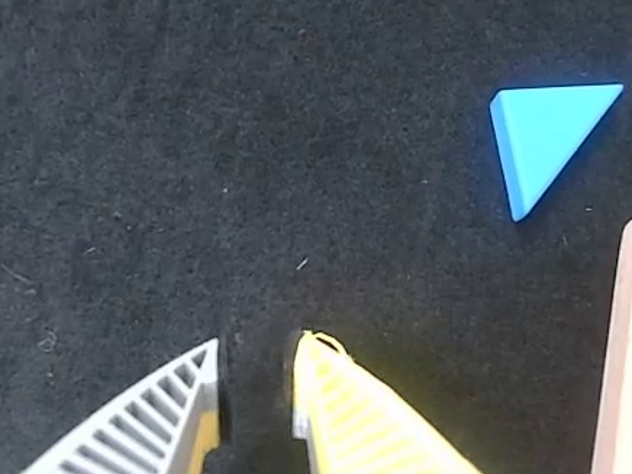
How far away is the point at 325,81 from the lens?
0.591 feet

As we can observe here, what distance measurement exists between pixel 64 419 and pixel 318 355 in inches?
2.46

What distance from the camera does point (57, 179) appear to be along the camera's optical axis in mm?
163

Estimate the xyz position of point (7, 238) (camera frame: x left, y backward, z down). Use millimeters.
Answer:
(76, -157, 0)

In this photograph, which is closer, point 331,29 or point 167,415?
point 167,415

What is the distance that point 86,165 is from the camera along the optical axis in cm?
16.5

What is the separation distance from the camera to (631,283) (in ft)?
0.542

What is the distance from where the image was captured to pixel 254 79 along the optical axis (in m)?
0.178

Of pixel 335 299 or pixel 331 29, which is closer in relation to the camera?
pixel 335 299

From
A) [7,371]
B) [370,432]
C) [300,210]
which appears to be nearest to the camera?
[370,432]

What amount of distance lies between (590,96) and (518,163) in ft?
0.087

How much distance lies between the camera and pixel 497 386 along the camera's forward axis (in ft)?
0.519

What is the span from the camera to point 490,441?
154mm

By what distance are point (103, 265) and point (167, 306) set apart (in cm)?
1.9

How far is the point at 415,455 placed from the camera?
0.326 feet

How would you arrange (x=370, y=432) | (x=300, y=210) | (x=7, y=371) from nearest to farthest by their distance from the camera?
1. (x=370, y=432)
2. (x=7, y=371)
3. (x=300, y=210)

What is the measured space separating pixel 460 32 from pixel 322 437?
127mm

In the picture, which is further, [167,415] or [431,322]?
[431,322]

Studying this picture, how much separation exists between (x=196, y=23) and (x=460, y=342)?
0.110 meters

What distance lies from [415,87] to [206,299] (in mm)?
80

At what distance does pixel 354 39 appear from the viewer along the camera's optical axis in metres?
0.185

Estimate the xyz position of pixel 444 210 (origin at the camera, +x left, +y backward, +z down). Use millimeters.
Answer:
(-32, -171, -7)

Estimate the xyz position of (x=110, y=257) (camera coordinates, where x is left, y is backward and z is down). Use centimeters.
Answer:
(5.0, -15.8, 0.5)
